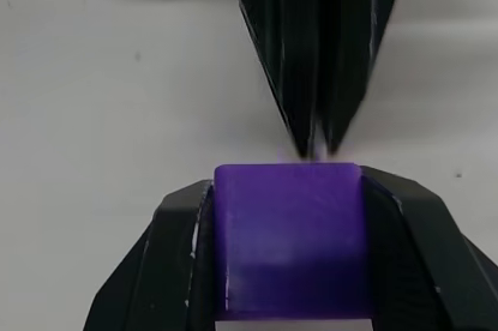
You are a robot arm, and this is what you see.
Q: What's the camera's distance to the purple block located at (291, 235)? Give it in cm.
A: around 8.2cm
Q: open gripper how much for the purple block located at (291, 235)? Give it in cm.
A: around 2.6cm
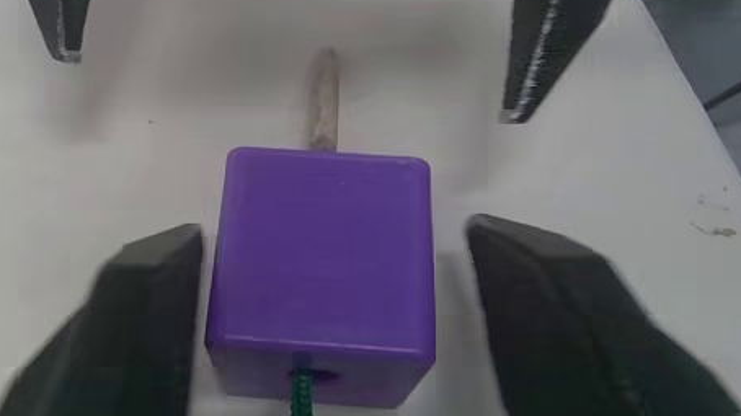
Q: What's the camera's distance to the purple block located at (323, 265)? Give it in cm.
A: around 8.4cm
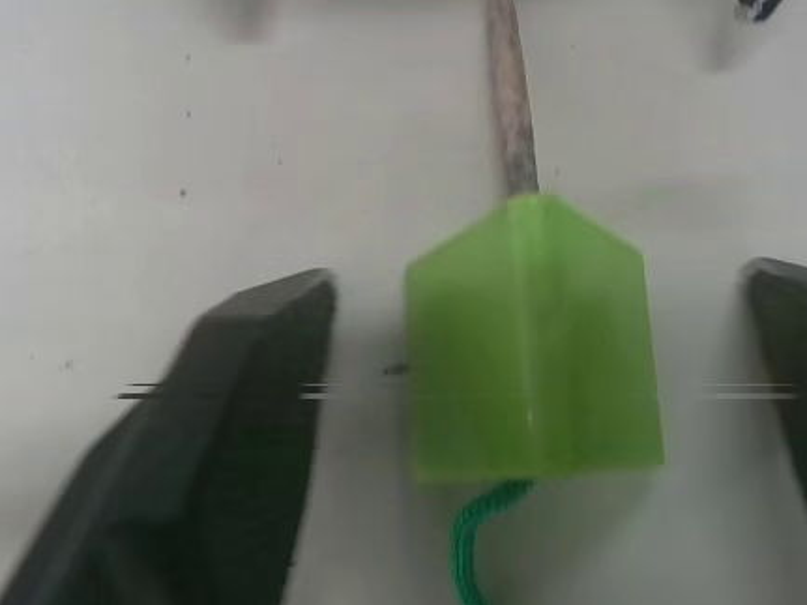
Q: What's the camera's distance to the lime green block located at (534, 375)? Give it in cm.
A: around 7.4cm
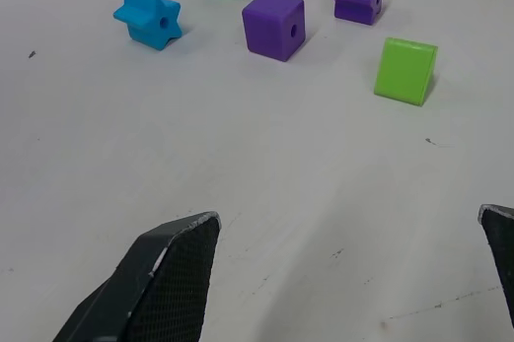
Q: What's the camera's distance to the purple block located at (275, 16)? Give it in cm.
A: around 22.5cm
